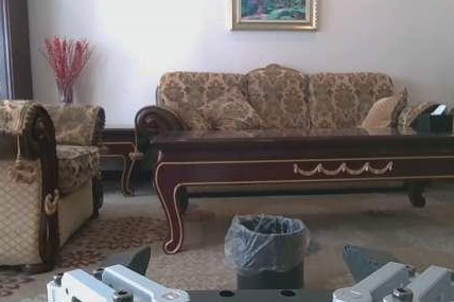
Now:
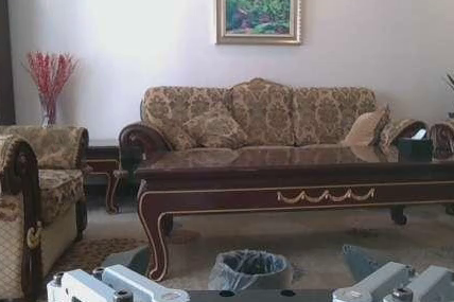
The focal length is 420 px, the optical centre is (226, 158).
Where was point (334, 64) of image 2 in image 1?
[351, 50]
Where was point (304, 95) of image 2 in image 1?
[321, 81]
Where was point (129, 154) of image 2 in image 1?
[145, 137]
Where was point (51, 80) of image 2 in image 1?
[68, 65]
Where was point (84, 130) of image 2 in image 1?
[100, 109]
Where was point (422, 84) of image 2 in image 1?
[441, 70]
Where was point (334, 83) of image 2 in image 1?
[351, 68]
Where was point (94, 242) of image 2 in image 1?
[111, 219]
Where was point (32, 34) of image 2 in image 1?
[50, 21]
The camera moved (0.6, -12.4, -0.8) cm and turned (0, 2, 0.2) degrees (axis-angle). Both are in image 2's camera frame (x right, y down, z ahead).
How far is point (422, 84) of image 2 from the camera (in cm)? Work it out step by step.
Match in image 1: (441, 70)
Lens distortion: small
Corrected for the turn = (441, 70) rotated by (0, -2, -0.2) degrees = (423, 71)
Shift in y = 71 - 84 = -13 px
Pixels from centre = 71 - 158 = -87 px
Depth = (focal length × move down - pixels from centre × move ahead) / shift = (420 × (-12.4) - (-87) × (-0.8)) / (-13) = (-5208 - 69.6) / (-13) = -5277.6 / (-13) = 406.0 cm
